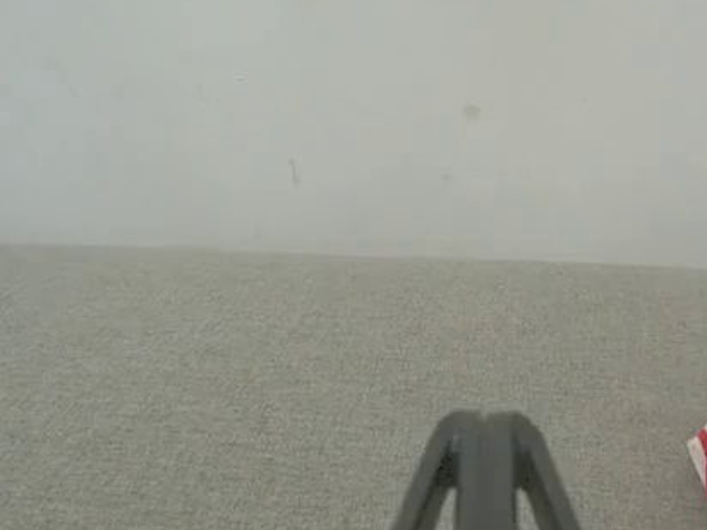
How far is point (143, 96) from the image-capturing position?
24.01 inches

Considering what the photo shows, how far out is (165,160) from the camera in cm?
63.1

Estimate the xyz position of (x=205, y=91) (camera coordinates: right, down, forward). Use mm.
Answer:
(-97, -115, 600)

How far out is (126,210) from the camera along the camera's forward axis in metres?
0.66

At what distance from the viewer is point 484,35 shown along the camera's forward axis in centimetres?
54.3

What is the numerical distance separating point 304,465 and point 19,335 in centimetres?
16.5

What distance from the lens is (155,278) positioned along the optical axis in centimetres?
44.2

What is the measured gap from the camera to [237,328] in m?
0.38

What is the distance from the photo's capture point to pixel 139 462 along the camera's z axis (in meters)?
0.30

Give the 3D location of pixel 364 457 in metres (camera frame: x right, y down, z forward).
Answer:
(0.004, 0.067, 0.295)

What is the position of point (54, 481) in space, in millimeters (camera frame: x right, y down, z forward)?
(-98, 73, 295)

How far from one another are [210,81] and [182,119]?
35mm

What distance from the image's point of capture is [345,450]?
29.9 cm

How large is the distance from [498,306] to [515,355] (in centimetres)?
5.0

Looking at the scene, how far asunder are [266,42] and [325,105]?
54mm

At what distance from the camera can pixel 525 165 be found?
57.8cm
